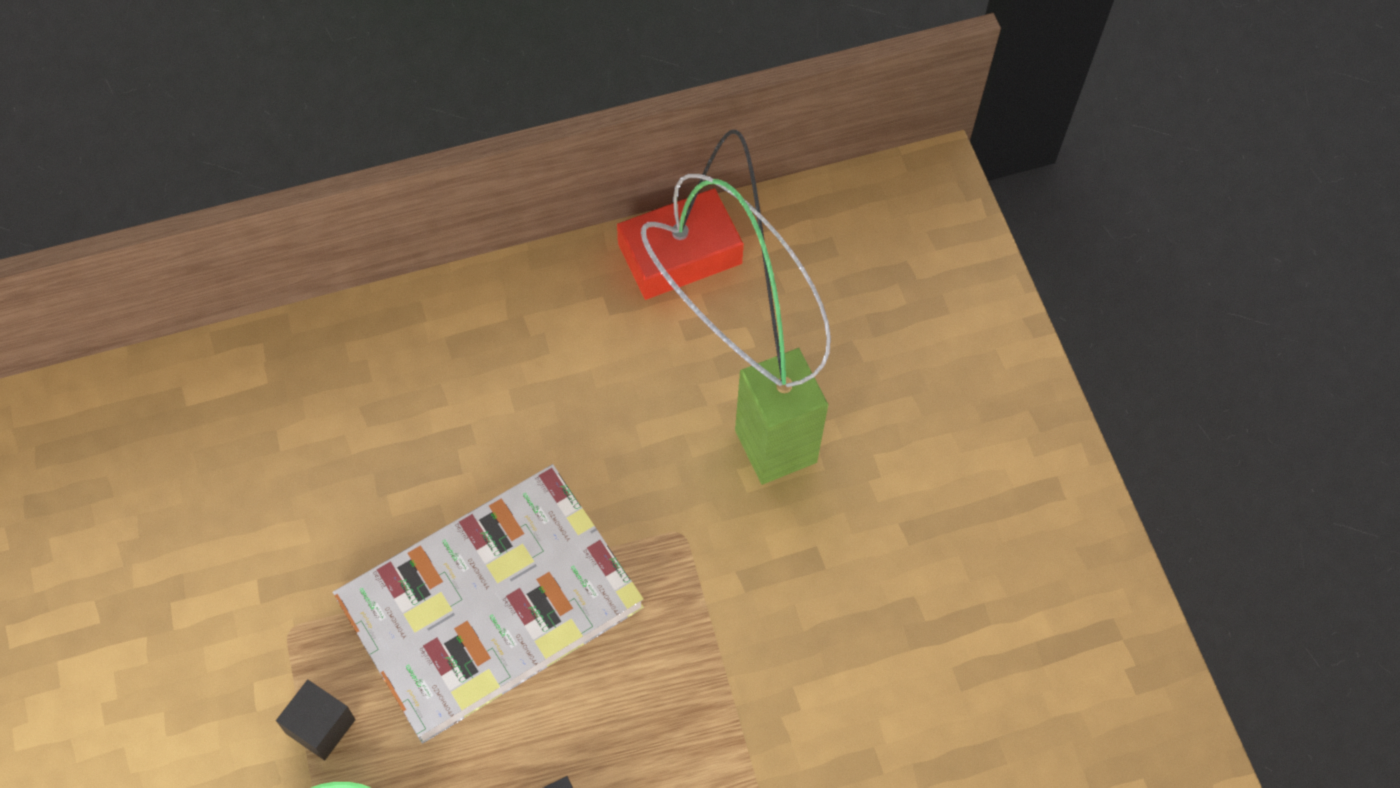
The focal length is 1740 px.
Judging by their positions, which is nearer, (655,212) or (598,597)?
(598,597)

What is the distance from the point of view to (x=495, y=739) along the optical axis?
5.281ft

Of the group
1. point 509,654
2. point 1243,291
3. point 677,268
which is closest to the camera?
point 509,654

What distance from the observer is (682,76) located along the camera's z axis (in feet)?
9.943

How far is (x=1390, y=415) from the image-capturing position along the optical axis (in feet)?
9.084

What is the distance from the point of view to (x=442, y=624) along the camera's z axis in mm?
1630

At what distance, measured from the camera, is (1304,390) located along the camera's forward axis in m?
2.786

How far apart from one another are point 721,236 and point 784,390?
25.1 centimetres

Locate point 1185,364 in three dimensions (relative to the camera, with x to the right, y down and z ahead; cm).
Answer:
(78.1, -4.7, 280.2)

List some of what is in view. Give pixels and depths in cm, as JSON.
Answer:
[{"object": "cube", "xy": [316, 719], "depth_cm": 156.8}]

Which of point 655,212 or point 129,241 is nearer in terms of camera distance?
point 129,241

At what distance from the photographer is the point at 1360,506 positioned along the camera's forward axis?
106.29 inches

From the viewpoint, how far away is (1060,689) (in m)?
1.640

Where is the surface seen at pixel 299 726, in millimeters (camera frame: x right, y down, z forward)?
(-360, 299, 1565)

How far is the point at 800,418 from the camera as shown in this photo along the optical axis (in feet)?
5.293

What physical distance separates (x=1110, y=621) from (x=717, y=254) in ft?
1.757

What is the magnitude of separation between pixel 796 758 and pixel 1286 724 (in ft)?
4.016

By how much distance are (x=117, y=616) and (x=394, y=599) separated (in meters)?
0.267
